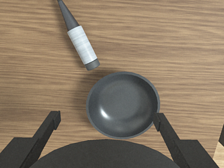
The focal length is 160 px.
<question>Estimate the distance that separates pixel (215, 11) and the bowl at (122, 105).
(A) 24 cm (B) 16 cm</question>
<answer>B</answer>
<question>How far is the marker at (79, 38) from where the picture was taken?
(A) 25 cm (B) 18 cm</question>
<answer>B</answer>
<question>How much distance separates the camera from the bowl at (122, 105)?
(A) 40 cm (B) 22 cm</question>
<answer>B</answer>
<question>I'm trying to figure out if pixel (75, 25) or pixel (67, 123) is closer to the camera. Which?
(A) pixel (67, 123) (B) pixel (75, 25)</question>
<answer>B</answer>
